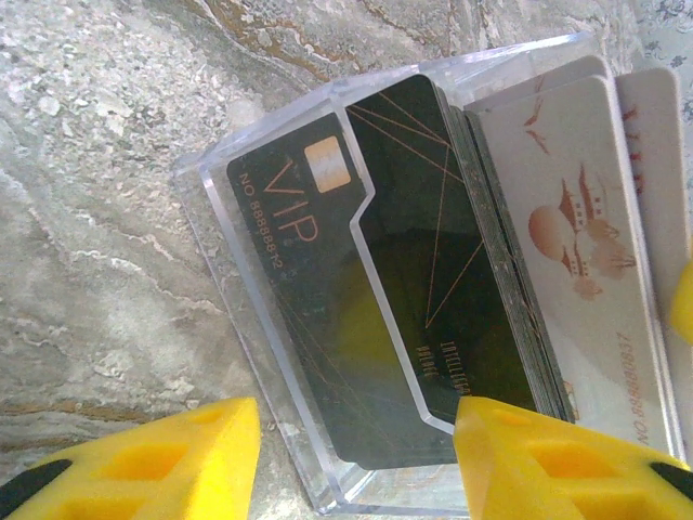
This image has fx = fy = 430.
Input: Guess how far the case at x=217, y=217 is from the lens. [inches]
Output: Its depth is about 4.4 in.
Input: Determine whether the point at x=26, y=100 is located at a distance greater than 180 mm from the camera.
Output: no
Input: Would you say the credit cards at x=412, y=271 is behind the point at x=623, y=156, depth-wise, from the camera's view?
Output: yes
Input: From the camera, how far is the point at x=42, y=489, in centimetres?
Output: Somewhere near 5.7 cm.
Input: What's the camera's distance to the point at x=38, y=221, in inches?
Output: I'd say 3.4 in.
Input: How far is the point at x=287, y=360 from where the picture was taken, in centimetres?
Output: 12.0 cm or so.
